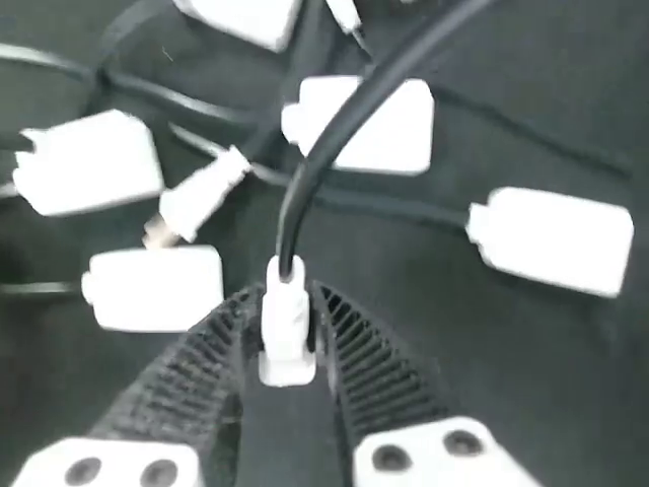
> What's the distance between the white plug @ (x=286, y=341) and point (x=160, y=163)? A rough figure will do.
12 centimeters.
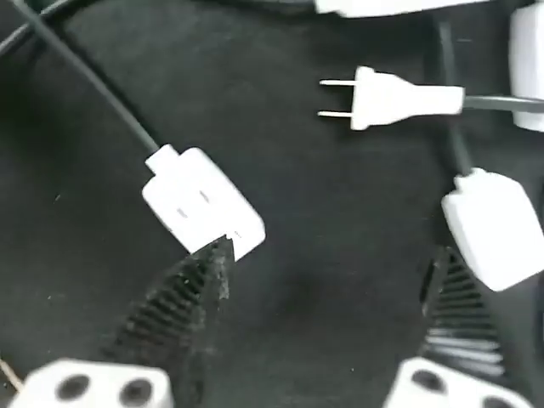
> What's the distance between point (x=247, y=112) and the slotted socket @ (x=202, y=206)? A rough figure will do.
5 centimeters.
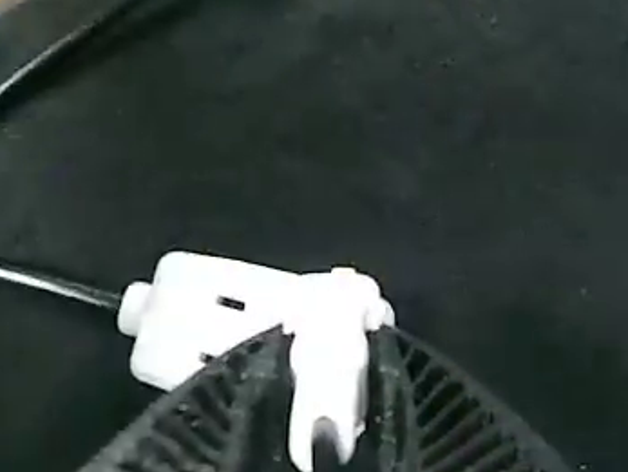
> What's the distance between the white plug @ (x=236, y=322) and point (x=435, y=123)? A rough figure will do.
6 centimeters.
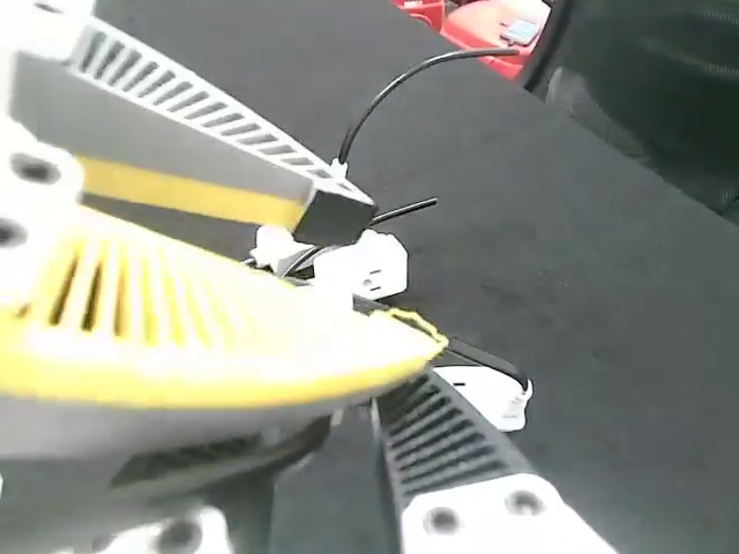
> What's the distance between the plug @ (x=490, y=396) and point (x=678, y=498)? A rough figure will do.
11 centimeters.
